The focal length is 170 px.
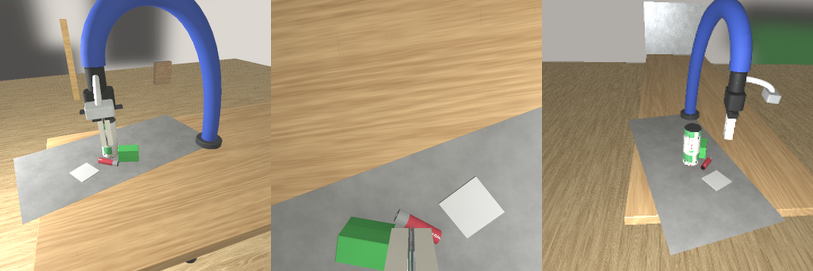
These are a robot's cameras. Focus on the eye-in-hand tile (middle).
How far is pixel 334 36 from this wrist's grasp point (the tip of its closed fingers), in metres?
0.255

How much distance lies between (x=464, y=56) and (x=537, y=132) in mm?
138

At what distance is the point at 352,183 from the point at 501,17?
0.295 m

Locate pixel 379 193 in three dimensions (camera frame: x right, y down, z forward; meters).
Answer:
(-0.039, 0.083, 0.248)

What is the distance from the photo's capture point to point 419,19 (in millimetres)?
221

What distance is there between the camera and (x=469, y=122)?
0.749ft

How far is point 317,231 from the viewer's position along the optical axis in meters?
0.261

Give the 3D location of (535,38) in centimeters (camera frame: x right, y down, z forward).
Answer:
(16.3, -12.2, 21.2)

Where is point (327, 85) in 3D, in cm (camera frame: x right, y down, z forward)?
(-10.8, -6.9, 23.9)

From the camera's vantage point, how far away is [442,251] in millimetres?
248

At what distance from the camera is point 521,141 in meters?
0.224

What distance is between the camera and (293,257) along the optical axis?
0.268 m

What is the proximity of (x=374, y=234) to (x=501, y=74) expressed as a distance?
26.3 cm

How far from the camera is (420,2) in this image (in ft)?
0.719

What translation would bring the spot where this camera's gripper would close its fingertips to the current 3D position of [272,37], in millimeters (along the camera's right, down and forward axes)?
(-185, -215, 105)

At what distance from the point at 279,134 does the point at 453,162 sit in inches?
9.77

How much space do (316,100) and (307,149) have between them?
2.78 inches

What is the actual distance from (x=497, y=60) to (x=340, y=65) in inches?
8.16

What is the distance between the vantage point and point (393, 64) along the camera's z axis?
0.752 ft

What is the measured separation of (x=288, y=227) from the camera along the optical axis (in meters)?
0.264

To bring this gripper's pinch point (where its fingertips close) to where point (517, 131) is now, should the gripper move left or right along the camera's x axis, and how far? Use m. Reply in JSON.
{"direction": "right", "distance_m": 0.144}
